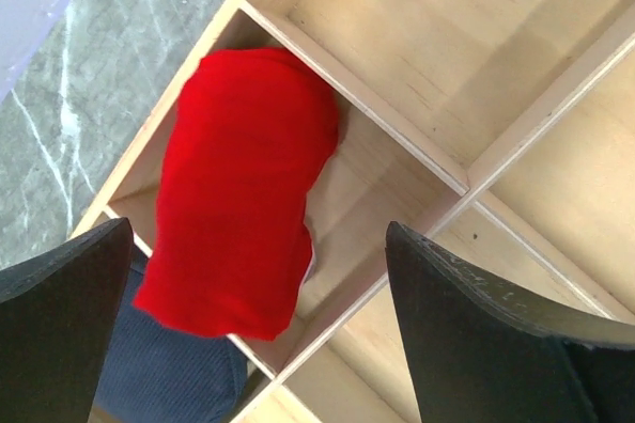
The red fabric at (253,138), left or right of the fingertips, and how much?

left: 0.3 cm

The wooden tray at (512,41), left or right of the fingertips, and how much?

right: 10.0 cm

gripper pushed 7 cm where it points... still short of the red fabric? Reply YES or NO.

NO

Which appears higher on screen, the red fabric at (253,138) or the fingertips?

the red fabric at (253,138)

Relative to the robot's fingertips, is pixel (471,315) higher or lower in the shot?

lower

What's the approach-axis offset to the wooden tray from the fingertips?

7.9 cm

